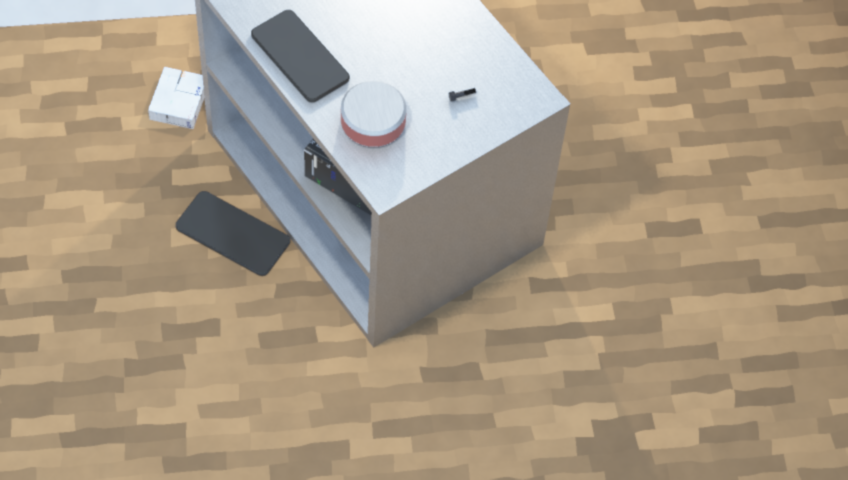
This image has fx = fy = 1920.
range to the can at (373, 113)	8.1 feet
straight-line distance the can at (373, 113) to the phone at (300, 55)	0.5 feet
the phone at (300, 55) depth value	8.3 feet
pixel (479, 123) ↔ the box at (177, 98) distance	2.0 feet
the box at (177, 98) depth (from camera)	9.6 feet
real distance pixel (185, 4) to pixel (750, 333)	5.1 feet
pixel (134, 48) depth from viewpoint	9.8 feet
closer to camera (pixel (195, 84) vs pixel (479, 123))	pixel (479, 123)
